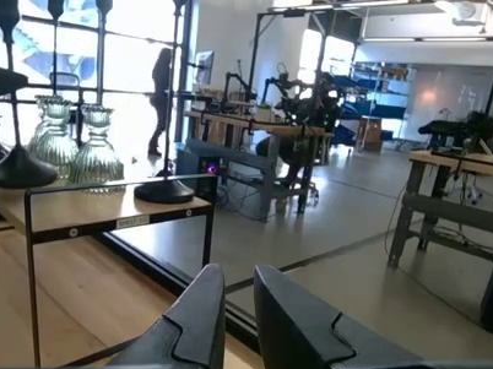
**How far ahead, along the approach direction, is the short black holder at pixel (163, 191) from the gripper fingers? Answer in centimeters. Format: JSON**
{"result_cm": 32.1}

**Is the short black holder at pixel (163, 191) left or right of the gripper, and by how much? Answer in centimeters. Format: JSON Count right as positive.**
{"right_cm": -6.0}

